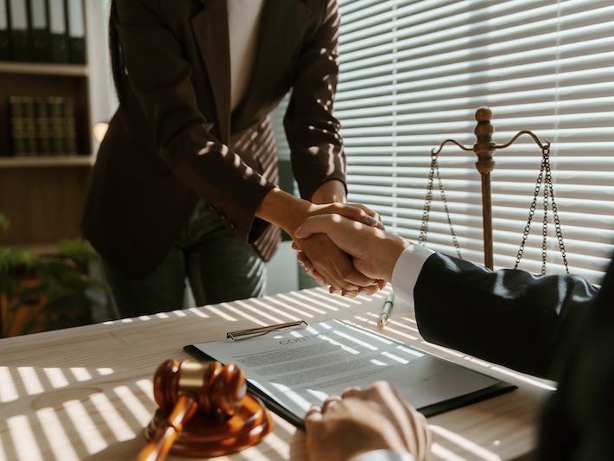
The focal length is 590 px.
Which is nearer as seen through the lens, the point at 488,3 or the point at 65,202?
the point at 488,3

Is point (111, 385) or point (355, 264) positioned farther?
point (355, 264)

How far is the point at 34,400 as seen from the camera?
691 mm

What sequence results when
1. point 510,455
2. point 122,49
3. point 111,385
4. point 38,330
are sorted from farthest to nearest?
point 38,330, point 122,49, point 111,385, point 510,455

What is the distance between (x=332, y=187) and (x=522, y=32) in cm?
63

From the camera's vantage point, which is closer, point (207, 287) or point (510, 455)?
point (510, 455)

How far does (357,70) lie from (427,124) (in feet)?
1.59

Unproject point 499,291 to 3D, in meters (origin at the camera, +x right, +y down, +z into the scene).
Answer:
(0.23, 0.07, 0.70)

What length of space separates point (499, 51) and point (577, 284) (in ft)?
3.23

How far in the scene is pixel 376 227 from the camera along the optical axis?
106cm

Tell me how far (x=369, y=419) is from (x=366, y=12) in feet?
5.97

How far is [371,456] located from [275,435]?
153mm

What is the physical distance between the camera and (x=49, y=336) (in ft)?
3.13

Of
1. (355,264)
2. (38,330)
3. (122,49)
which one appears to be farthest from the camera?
(38,330)

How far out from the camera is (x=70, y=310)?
2.71 meters

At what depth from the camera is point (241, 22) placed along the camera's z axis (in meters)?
1.36

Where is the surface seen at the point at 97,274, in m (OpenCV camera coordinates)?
(-1.11, 0.23, 3.09)

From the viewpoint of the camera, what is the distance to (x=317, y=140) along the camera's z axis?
1398 millimetres

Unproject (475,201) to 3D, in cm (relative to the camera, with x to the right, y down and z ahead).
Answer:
(46, -8, 162)

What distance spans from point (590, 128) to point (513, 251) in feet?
1.17

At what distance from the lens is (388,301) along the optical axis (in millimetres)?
1065

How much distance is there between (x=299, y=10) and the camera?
1356 mm

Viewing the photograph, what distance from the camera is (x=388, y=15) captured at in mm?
1953
